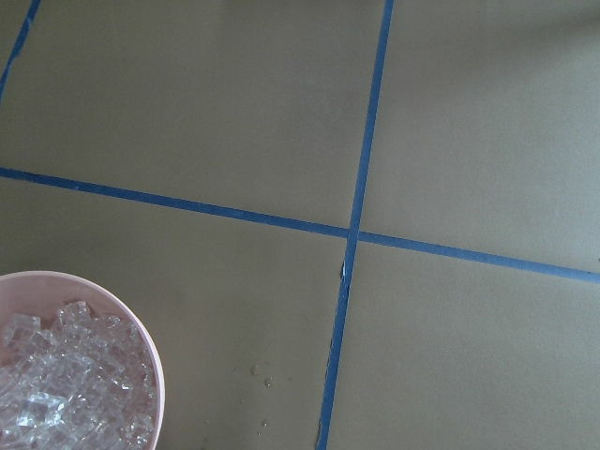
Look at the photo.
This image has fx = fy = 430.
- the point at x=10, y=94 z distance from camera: 469 millimetres
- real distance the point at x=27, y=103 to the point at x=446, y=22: 482 millimetres
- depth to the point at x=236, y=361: 415 millimetres
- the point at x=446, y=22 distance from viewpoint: 512 millimetres
